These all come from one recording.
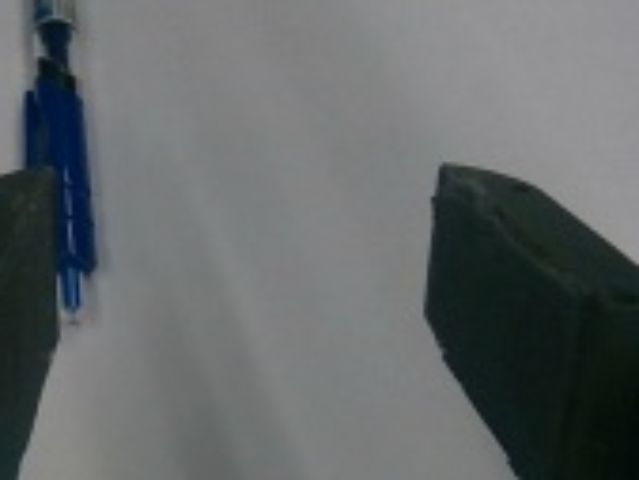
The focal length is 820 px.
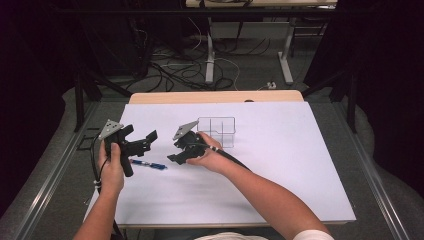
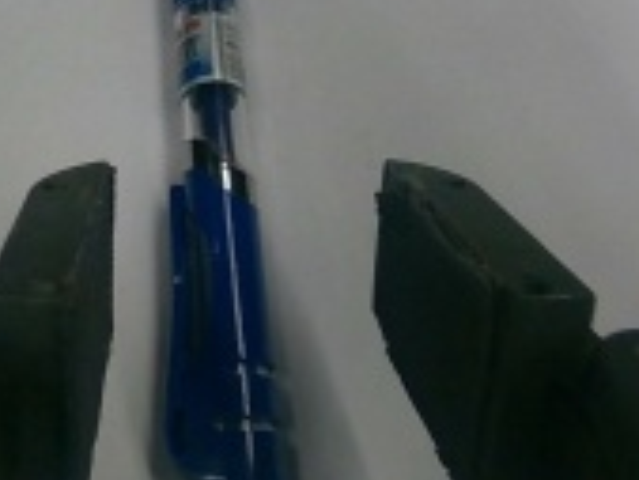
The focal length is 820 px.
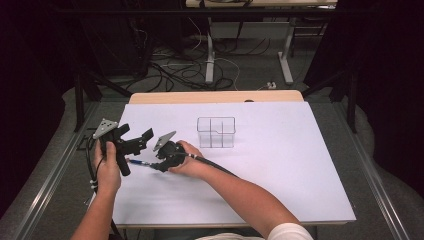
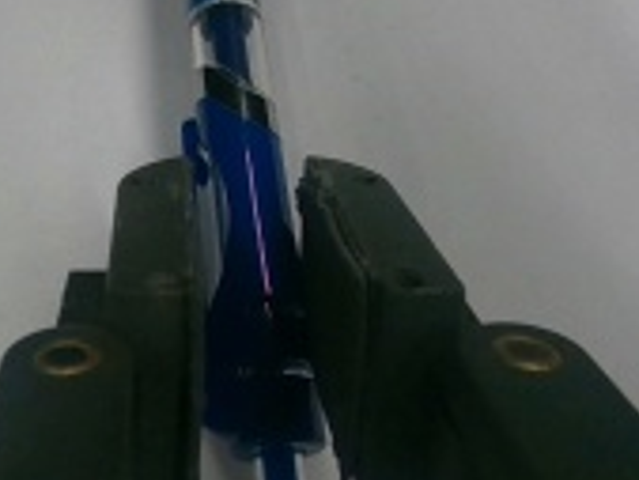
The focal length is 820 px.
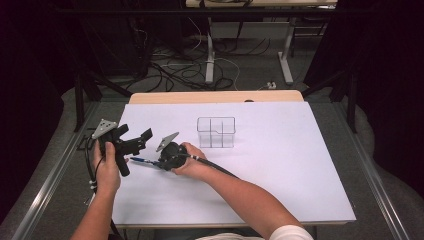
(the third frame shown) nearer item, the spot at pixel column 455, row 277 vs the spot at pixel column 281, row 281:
the spot at pixel column 455, row 277
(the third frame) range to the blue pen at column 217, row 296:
5 in
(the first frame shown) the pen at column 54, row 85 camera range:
7 in
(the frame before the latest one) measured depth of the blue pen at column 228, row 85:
4 in
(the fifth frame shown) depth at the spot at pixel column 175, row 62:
6 in
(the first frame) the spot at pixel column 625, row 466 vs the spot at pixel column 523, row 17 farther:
the spot at pixel column 523, row 17
